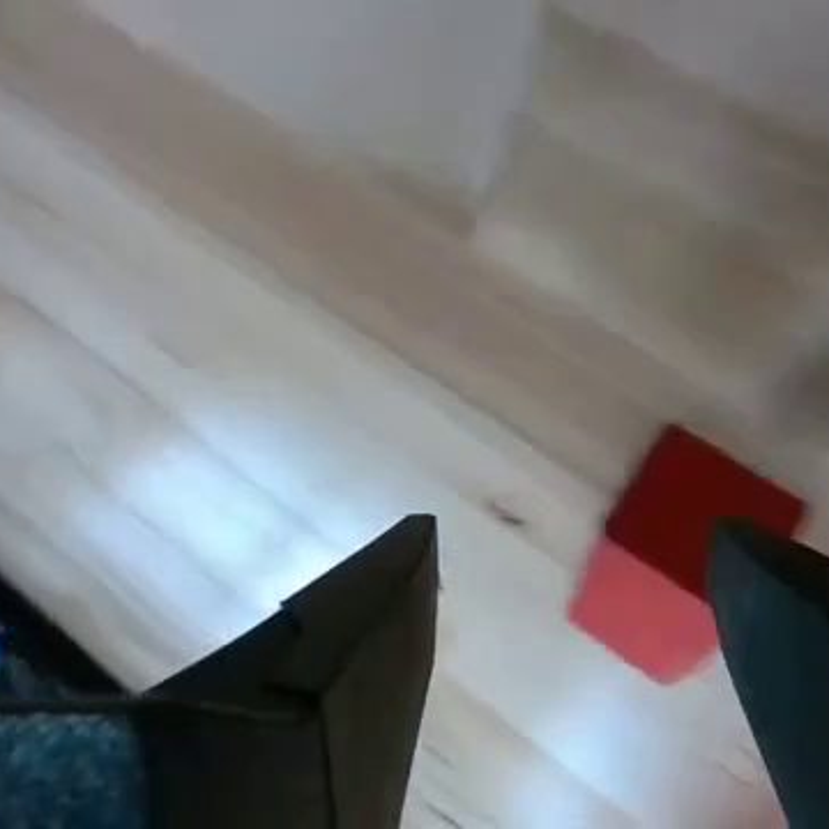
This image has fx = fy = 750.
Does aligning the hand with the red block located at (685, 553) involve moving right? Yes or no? Yes.
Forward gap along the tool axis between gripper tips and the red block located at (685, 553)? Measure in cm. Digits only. 2.0
